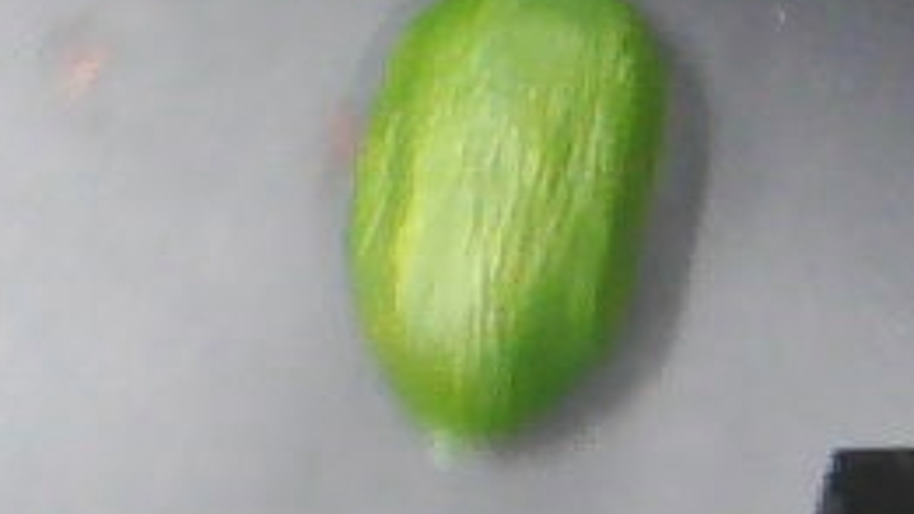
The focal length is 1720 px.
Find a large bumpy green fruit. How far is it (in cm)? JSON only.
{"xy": [506, 169], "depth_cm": 28.8}
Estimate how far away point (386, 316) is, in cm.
29.1
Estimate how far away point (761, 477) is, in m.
0.307
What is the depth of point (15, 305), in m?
0.325
